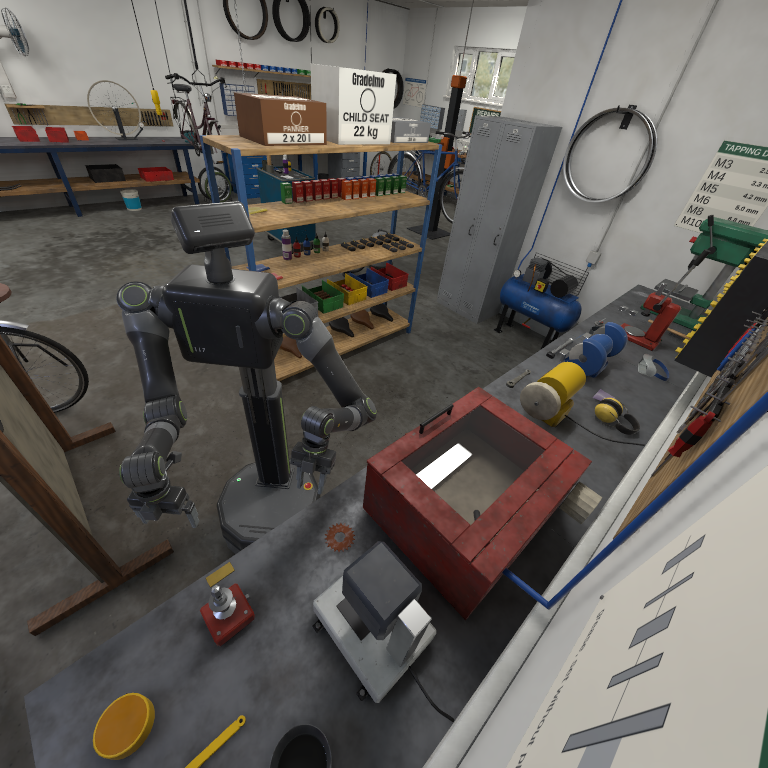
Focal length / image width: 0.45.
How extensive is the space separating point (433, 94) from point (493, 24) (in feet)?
5.227

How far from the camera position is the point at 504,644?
0.962 meters

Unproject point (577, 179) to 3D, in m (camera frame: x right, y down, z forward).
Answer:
(1.689, -1.785, 3.174)

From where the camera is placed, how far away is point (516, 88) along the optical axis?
325.0cm

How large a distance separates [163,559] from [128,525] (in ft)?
1.022

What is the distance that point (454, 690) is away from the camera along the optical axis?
34.62 inches

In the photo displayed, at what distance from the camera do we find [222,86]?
235.65 inches

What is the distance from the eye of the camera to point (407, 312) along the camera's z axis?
13.342ft

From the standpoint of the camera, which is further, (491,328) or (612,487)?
(491,328)

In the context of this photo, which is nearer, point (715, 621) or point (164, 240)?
point (715, 621)

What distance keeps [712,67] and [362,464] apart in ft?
11.395

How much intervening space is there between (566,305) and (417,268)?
1405mm

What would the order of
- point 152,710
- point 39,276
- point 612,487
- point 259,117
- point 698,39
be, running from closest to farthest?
1. point 152,710
2. point 612,487
3. point 259,117
4. point 698,39
5. point 39,276

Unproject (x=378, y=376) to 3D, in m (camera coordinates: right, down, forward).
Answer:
(-0.048, -0.065, 3.157)

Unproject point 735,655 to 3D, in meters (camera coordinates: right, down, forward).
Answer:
(0.204, 0.158, 0.211)

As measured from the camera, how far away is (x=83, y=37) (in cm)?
481.1

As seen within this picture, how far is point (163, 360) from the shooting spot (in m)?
1.037

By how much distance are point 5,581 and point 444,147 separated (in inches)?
253.59

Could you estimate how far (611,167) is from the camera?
2.967 metres

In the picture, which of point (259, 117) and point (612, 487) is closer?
point (612, 487)

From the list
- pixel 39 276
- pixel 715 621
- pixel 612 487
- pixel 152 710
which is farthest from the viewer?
pixel 39 276

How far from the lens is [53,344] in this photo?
221.5 cm

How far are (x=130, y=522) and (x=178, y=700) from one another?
58.79 inches
